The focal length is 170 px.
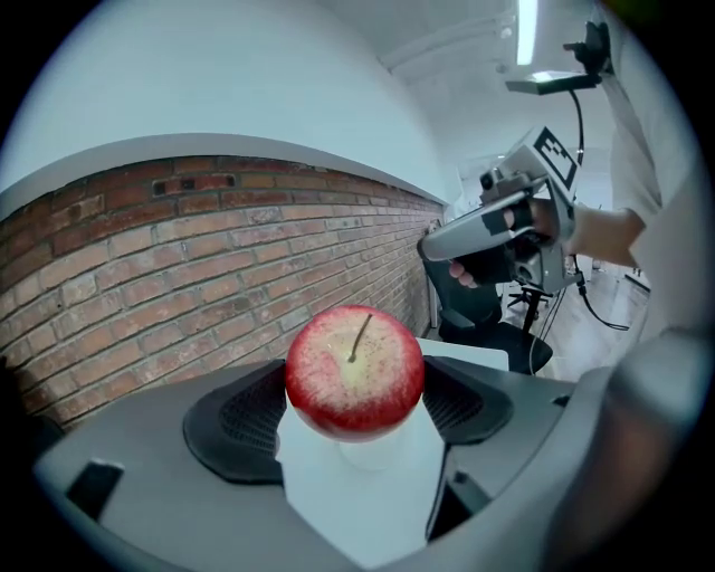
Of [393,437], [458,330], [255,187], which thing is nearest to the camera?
[393,437]

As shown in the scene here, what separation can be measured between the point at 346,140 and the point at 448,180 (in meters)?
2.61

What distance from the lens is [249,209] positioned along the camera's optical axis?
412 mm

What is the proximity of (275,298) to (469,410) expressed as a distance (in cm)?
52.6

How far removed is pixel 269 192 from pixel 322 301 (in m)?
0.41

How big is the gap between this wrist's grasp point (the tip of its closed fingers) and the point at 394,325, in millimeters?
47

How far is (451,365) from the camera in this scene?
0.06 meters

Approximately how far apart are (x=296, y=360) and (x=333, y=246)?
2.068 feet

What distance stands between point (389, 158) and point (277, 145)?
0.66m

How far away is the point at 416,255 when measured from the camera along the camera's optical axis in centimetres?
140.1

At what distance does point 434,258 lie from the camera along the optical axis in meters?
0.14

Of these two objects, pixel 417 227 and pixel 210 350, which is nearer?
pixel 210 350

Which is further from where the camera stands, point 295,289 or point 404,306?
point 404,306

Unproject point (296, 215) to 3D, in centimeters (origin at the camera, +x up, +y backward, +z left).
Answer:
(23.3, -53.4, 20.5)

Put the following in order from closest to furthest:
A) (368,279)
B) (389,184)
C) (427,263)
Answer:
1. (368,279)
2. (389,184)
3. (427,263)

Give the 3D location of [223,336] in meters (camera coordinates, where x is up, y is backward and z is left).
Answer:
(-0.141, -0.364, 0.348)

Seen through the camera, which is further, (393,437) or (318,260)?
(318,260)

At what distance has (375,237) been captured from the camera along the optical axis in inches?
35.81

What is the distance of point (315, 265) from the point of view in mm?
602

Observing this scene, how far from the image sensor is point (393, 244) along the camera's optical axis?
3.532 feet

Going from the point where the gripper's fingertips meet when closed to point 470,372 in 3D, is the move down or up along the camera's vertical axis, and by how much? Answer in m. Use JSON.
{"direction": "up", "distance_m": 0.018}

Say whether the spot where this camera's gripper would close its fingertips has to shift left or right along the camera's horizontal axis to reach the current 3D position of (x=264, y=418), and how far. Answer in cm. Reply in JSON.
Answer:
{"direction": "left", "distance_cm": 4.8}

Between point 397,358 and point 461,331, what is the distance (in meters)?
0.68

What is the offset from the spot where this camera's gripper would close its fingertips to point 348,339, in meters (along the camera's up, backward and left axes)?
(0.029, 0.040, 0.012)

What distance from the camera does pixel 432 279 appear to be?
3.461 ft

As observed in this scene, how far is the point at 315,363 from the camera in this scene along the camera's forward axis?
0.210 feet

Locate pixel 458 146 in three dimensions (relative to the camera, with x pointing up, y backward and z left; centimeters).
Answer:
(227.1, -208.5, -169.4)
